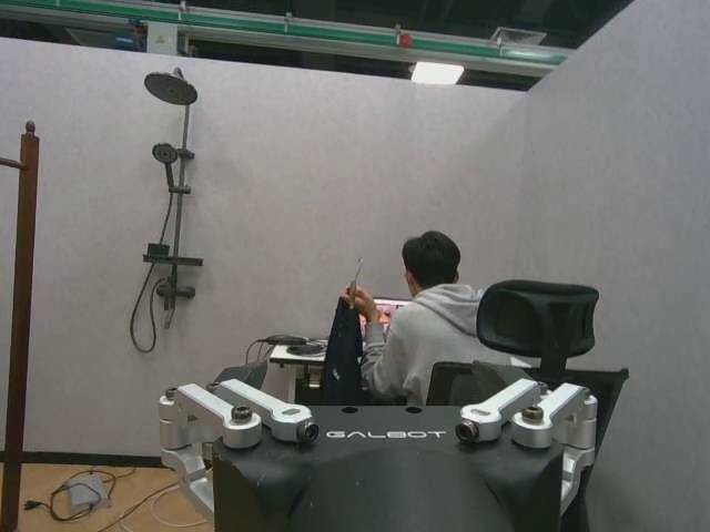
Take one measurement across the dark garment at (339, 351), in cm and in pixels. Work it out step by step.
Actual size ≈ 11.9 cm
Edge pixels: (326, 351), (362, 352)
Apparent size = √((362 - 326)² + (352 - 351)²) = 36 px
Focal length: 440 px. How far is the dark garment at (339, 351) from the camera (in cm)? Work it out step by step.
Depth = focal length × actual size / apparent size = 440 × 11.9 / 36 = 145.4 cm
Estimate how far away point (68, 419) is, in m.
2.304
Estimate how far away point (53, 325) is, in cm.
229.3
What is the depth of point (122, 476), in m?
2.226
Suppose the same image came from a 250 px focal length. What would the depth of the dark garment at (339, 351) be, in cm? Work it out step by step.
Depth = focal length × actual size / apparent size = 250 × 11.9 / 36 = 82.6 cm
